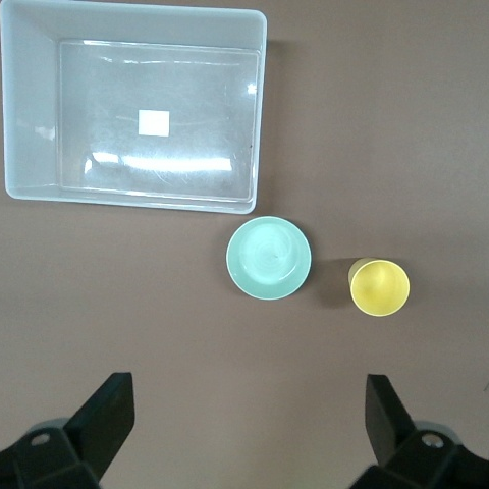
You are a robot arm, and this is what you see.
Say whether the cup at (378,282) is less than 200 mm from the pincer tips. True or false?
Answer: False.
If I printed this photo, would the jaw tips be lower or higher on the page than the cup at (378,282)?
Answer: Lower.
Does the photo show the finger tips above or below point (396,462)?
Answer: Above.
